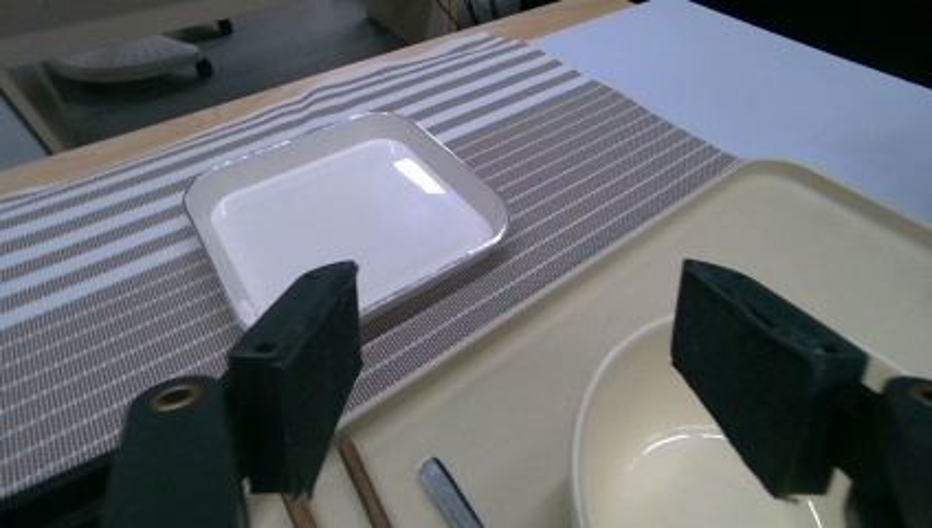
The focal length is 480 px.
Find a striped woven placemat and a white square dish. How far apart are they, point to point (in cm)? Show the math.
Striped woven placemat: pixel (117, 324), depth: about 31.4 cm
White square dish: pixel (361, 192), depth: about 37.4 cm
Offset across the image: about 17.8 cm
Depth offset = 37.4 - 31.4 = 6.0 cm
Straight-line distance = sqrt(offset across the image^2 + depth offset^2) = sqrt(17.8^2 + 6.0^2) = 18.8 cm
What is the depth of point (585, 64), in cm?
45.6
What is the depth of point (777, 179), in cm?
32.3
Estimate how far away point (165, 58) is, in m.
1.314
